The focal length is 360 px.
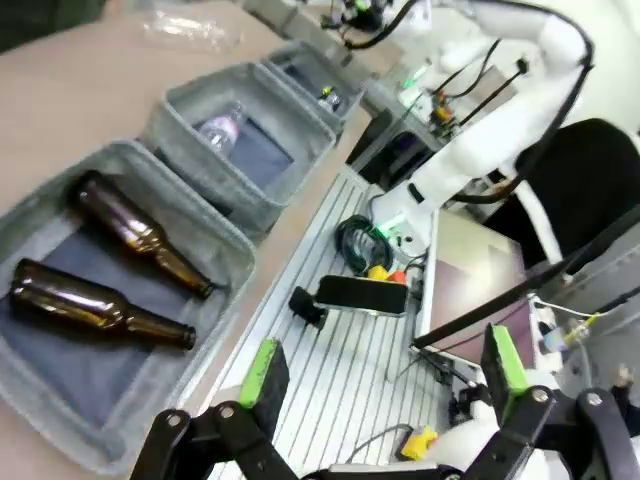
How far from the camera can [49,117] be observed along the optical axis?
1.255 feet

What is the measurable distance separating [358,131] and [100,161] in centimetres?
69.2

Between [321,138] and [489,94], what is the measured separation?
6.195 feet

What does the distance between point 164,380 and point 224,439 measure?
282 millimetres

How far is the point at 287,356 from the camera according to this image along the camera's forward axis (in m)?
0.609

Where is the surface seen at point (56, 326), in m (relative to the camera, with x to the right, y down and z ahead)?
(-0.259, 0.080, 0.284)

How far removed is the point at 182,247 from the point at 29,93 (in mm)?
346

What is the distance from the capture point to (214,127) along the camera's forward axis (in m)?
0.495

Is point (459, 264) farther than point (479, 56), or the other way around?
point (479, 56)

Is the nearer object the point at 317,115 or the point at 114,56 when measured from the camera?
the point at 114,56

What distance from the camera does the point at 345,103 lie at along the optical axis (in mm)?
864

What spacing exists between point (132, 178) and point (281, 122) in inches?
13.33

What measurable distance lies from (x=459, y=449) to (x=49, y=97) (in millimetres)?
648

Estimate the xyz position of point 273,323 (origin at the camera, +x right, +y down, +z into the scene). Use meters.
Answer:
(-0.082, 0.138, 0.628)

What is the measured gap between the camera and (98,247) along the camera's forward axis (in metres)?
0.354

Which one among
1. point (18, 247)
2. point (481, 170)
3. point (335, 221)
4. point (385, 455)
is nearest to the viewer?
point (18, 247)

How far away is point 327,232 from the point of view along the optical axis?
2.764 feet

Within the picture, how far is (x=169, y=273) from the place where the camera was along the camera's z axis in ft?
1.241

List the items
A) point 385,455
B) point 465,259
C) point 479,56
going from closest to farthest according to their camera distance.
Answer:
point 385,455, point 465,259, point 479,56

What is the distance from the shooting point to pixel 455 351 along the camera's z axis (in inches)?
30.25

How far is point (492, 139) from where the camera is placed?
71.7cm

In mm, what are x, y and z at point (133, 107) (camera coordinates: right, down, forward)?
(-293, -217, 491)

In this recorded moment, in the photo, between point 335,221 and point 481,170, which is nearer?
point 481,170
